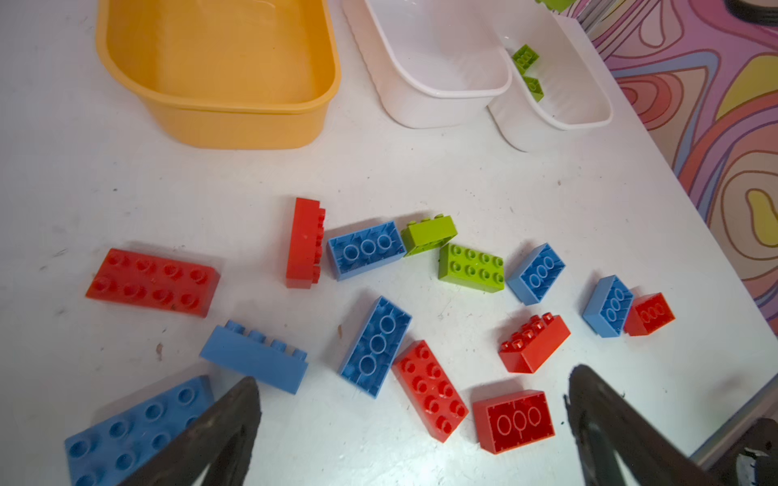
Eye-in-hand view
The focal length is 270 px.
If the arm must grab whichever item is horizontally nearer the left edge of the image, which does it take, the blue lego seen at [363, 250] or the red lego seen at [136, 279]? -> the red lego
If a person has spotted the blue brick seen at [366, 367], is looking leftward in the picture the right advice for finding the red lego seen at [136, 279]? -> yes
